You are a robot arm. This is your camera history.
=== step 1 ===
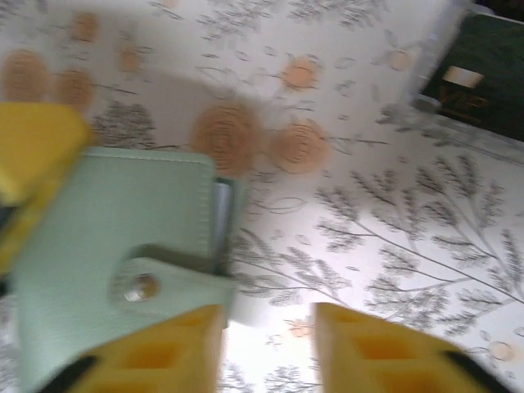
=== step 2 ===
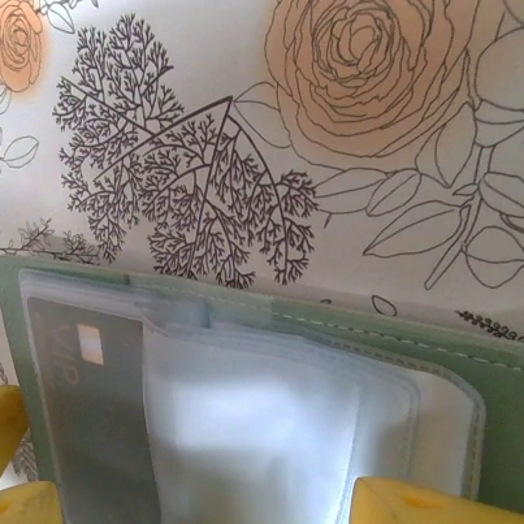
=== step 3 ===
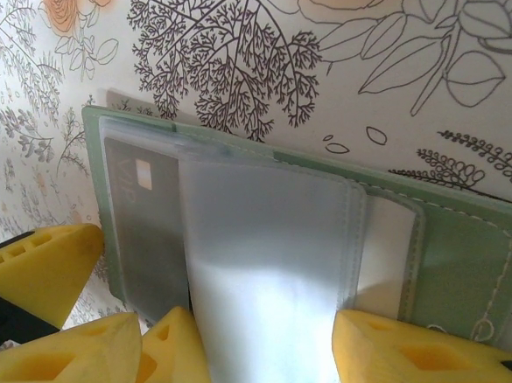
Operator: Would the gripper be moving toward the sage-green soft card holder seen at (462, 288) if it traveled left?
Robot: No.
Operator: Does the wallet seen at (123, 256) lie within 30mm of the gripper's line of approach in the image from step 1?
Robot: No.
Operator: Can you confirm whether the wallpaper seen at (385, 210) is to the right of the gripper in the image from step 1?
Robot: Yes.
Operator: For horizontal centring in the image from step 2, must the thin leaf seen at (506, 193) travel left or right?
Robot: Left.
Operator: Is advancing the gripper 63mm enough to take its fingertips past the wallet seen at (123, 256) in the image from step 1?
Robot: Yes.
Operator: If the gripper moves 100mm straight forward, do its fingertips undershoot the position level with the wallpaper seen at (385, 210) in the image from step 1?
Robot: No.
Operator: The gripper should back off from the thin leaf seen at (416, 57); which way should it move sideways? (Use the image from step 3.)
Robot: Left.
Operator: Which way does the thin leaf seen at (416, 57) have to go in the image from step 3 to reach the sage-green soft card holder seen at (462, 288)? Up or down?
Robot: Down.
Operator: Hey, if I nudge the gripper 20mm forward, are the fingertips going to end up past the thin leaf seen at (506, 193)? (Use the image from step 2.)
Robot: Yes.
